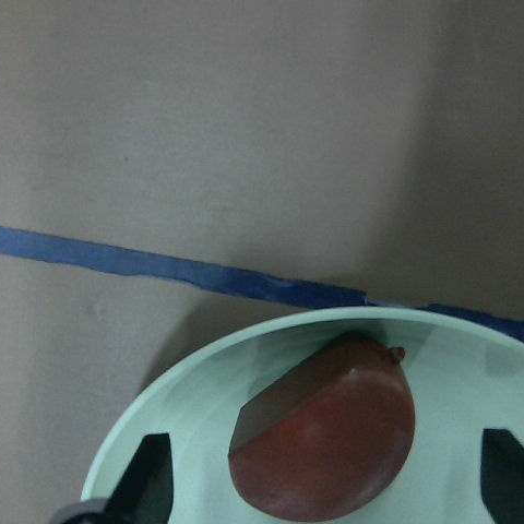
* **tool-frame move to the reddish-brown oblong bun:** 0.0 inches left, then 0.3 inches up, then 0.4 inches back
